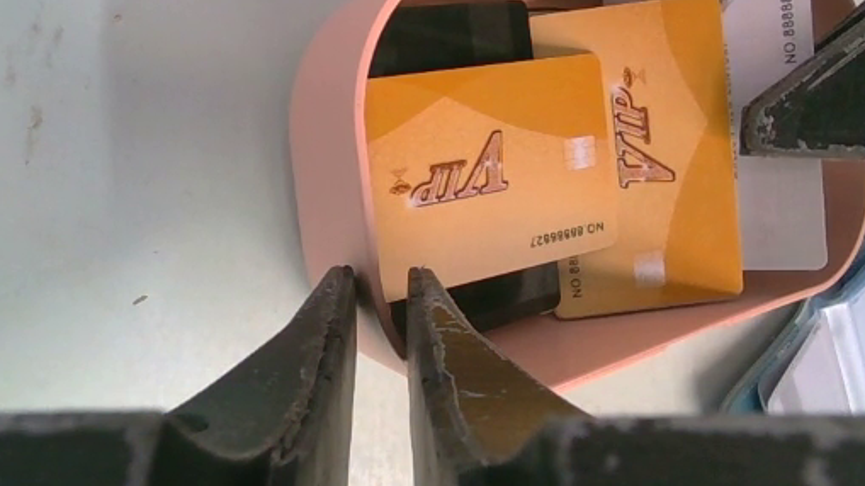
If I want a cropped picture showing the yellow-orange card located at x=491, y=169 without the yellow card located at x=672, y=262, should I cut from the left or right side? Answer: right
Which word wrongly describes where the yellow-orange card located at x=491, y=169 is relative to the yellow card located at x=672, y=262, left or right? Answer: right
